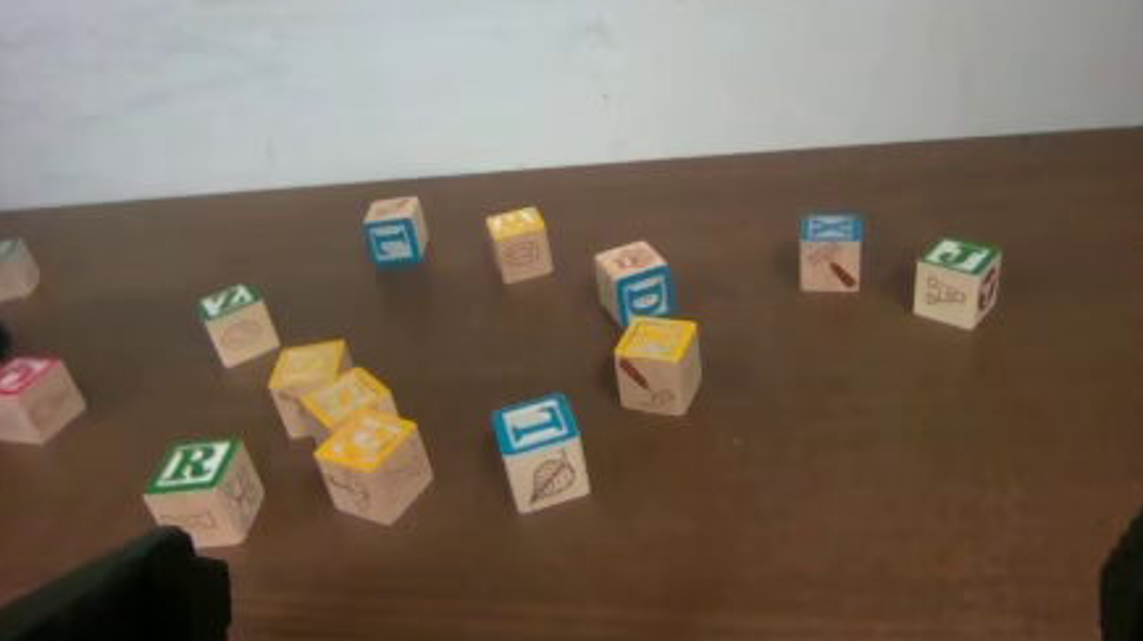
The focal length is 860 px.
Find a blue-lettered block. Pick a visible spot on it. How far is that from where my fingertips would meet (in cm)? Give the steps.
Where the fingertips would meet: pixel (618, 583), depth ≈ 9.5 cm
Blue-lettered block: pixel (631, 271), depth ≈ 43.5 cm
Forward = object depth - fingertip depth = 43.5 - 9.5 = 34.0 cm
Right of the fingertips ≈ 0.6 cm
Down from the fingertips ≈ -3.4 cm
Straight-line distance = √(forward² + right² + down²) = √(34.0² + 0.6² + (-3.4)²) = 34.2 cm
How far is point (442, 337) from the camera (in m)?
0.46
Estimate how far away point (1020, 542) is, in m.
0.30
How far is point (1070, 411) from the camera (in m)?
0.35
